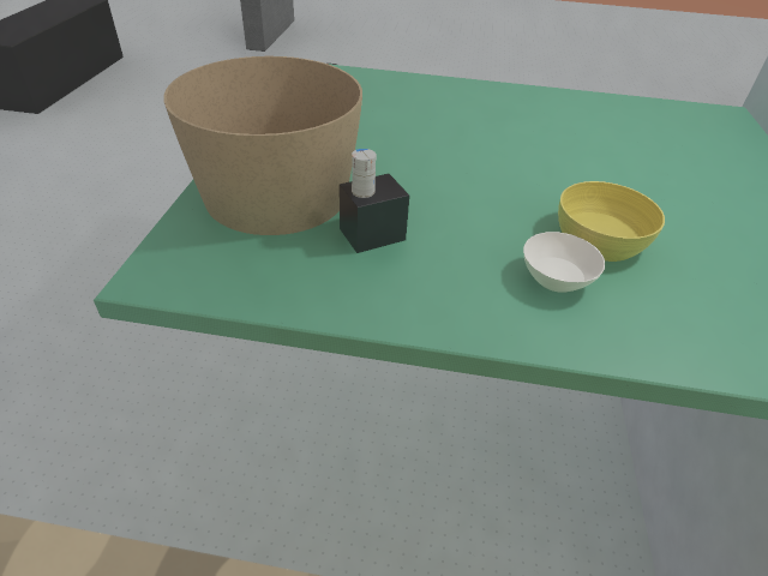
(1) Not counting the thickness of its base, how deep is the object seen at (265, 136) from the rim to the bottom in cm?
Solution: 13.9
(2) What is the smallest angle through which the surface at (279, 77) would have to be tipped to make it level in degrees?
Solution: 83
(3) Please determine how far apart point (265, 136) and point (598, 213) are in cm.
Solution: 44.5
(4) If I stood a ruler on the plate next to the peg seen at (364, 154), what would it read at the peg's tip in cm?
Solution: 4.8
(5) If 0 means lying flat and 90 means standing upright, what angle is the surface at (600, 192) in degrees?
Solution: 80
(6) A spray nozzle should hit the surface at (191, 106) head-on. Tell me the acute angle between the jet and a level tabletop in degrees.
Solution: 7
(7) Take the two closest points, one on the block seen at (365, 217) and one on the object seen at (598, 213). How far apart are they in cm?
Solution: 18.9
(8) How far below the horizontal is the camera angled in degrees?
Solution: 42
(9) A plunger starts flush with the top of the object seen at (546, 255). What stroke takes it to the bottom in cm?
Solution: 2.6
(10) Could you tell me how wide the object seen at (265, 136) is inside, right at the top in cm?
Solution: 22.5
